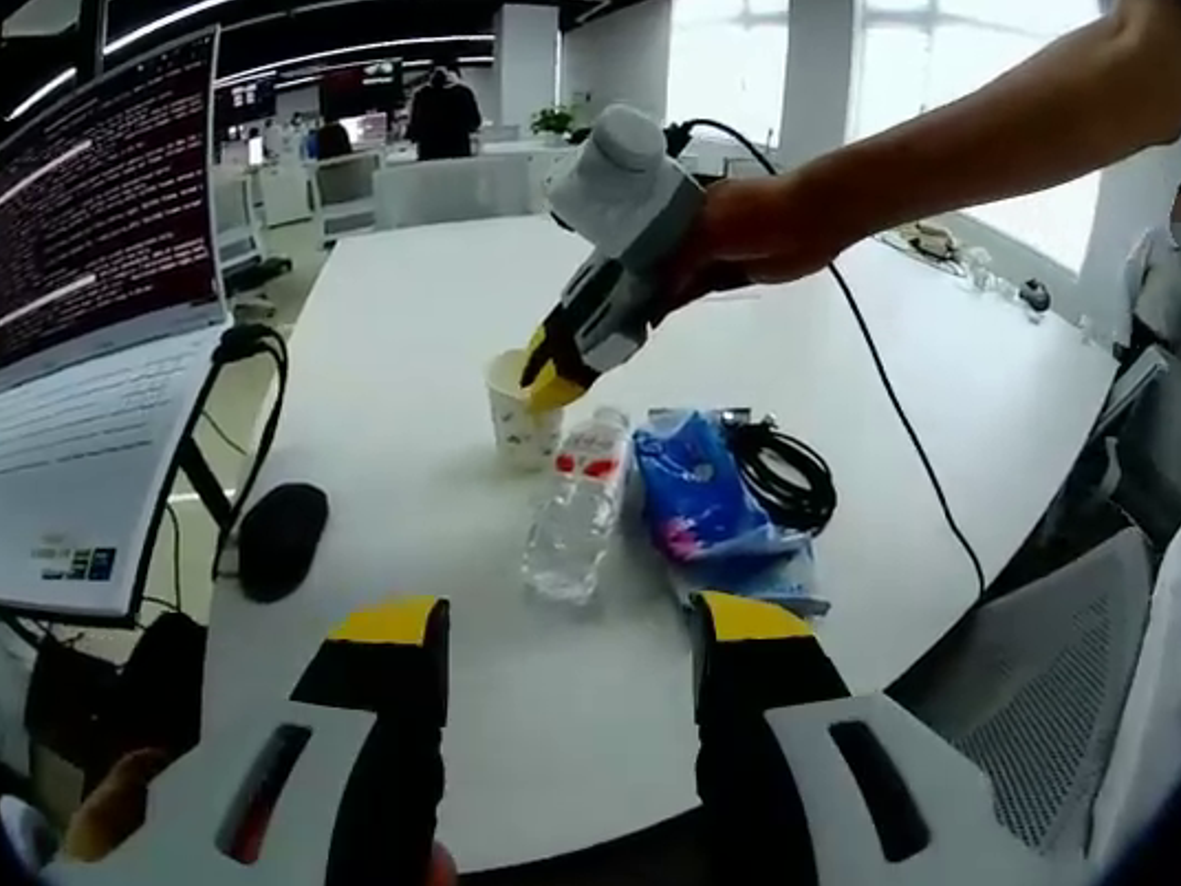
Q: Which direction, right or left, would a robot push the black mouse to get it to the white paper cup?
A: right
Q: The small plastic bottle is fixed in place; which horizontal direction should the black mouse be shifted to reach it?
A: right
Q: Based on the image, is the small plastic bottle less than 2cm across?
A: No
